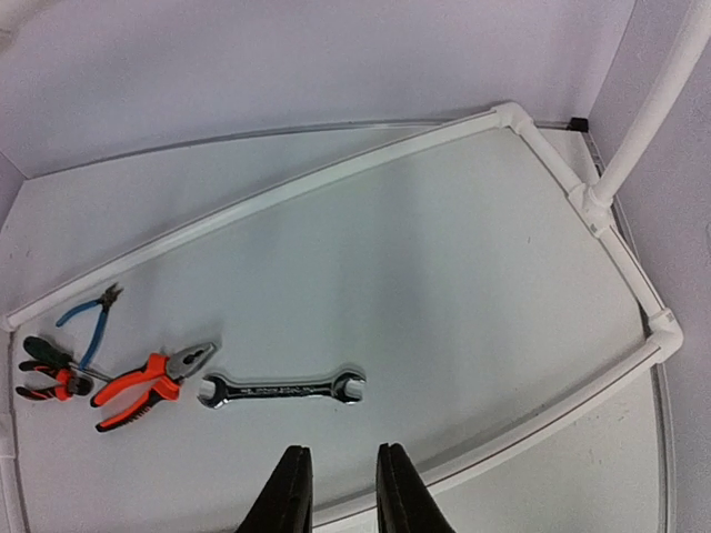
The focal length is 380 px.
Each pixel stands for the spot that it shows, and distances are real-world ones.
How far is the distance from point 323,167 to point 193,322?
0.257 metres

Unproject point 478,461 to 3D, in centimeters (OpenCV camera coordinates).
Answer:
(12.9, 19.1, 32.9)

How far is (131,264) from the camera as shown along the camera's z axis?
18.92 inches

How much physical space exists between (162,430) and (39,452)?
23.0 cm

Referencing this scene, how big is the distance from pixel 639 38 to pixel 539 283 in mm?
368

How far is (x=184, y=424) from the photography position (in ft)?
1.236

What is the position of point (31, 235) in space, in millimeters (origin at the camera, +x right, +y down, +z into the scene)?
(-597, -59, 549)

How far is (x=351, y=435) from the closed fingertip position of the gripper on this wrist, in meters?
0.288

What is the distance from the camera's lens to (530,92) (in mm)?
491

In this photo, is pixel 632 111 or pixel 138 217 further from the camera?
pixel 138 217

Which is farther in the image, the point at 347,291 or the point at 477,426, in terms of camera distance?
the point at 347,291

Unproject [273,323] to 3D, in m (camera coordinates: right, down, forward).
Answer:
(-0.083, 0.063, 0.420)

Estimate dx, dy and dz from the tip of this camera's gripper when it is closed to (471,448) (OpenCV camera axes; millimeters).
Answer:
(123, 127, 242)

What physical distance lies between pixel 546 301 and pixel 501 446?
16.9cm

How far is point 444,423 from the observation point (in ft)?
1.151

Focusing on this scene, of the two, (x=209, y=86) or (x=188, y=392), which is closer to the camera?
(x=188, y=392)

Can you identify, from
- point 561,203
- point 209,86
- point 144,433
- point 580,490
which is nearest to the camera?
point 580,490

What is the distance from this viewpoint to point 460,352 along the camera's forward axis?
0.382 metres

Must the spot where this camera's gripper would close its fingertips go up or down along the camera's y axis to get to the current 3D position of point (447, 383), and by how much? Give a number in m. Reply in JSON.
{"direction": "down", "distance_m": 0.067}

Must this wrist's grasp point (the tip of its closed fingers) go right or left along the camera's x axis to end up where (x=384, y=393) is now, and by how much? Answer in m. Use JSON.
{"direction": "right", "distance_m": 0.039}

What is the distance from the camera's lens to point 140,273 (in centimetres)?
47.4

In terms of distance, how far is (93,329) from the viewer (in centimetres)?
44.3

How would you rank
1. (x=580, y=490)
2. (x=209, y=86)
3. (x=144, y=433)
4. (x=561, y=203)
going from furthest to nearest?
1. (x=209, y=86)
2. (x=561, y=203)
3. (x=144, y=433)
4. (x=580, y=490)

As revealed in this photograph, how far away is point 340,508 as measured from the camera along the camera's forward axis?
32.3cm

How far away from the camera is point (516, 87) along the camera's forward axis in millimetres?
485

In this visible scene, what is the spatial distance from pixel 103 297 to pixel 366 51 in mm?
488

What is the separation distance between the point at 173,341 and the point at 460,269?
34.9 cm
